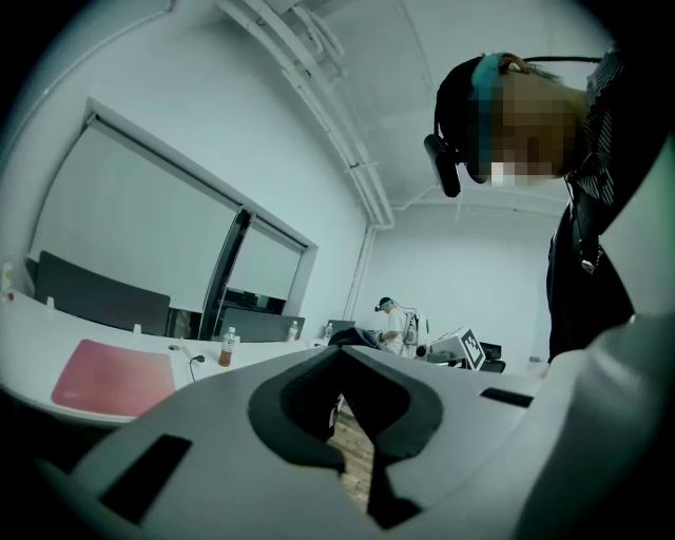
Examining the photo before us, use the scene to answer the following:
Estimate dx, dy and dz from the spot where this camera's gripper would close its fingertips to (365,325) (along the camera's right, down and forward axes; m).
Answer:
(0.458, 0.839, 2.360)

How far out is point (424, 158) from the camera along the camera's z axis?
1916 millimetres

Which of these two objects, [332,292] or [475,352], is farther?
[332,292]

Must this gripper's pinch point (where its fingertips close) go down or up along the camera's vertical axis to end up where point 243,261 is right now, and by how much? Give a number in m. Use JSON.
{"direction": "up", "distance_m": 0.127}

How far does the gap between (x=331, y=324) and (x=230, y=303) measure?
110.2 cm

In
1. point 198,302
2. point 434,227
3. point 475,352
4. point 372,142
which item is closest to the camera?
point 475,352

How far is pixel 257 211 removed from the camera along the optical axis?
116.8cm

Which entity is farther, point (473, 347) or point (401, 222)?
point (401, 222)

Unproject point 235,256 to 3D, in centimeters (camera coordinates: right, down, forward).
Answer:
(-80.3, -10.5, 115.2)

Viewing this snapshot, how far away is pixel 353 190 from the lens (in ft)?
7.336

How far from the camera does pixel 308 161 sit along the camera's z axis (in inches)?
55.72

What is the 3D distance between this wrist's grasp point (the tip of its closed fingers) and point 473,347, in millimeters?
218

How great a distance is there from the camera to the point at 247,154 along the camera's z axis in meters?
0.910

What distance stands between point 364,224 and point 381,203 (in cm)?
48.1

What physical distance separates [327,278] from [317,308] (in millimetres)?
367

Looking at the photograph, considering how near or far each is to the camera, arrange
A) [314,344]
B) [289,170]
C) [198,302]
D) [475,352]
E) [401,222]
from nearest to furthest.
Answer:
[475,352], [198,302], [289,170], [314,344], [401,222]

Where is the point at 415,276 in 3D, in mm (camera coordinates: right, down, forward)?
(1223, 107, 2343)

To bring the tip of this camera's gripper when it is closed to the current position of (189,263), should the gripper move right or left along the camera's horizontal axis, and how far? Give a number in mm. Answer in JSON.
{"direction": "left", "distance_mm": 971}

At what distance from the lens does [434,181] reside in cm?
225.9

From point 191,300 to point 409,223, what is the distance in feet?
10.078

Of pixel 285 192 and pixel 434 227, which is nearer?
pixel 285 192

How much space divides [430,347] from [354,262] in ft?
7.510

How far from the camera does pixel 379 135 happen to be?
1778 millimetres

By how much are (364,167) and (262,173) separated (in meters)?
1.130

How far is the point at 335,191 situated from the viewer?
1.862 metres

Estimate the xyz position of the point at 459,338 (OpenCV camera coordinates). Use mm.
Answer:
(171, 95, 181)

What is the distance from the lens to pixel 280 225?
1.354 meters
